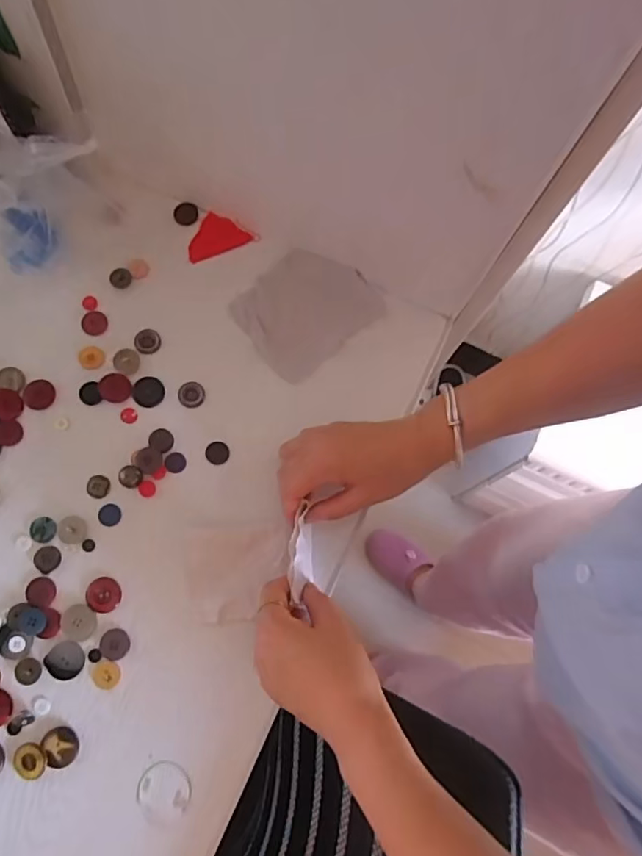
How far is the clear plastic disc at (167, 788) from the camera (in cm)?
42.4
